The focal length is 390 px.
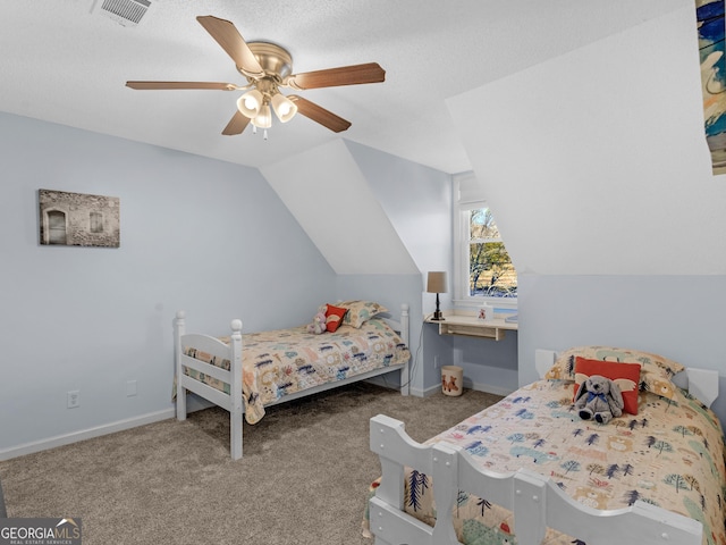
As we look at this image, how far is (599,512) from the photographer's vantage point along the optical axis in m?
1.00

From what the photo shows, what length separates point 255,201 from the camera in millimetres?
4070

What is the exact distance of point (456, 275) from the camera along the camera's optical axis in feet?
14.4

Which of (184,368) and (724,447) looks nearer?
(724,447)

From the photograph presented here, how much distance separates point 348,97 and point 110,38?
1266 millimetres

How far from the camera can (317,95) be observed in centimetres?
246

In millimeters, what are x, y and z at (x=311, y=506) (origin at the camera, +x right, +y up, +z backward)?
(-280, -1272, -2127)

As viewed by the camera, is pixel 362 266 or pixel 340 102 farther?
pixel 362 266

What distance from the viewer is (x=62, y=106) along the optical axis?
259 centimetres

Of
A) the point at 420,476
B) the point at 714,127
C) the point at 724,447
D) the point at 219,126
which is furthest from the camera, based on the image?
the point at 219,126

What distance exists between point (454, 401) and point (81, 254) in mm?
3442

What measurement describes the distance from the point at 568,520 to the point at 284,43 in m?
2.17

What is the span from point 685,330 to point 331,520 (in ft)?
7.93

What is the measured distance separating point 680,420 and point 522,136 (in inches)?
70.1

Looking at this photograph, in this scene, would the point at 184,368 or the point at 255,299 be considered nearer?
the point at 184,368

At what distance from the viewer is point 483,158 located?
2.75m

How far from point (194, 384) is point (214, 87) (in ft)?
7.53

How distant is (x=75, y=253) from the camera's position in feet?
9.71

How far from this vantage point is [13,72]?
2168 millimetres

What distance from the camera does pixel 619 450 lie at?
5.42ft

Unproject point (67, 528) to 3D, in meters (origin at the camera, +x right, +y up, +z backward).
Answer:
(-1.22, -1.06, -1.62)

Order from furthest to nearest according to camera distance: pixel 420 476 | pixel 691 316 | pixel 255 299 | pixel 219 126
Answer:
pixel 255 299 → pixel 219 126 → pixel 691 316 → pixel 420 476

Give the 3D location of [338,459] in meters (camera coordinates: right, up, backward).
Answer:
(-0.17, -1.26, -2.65)
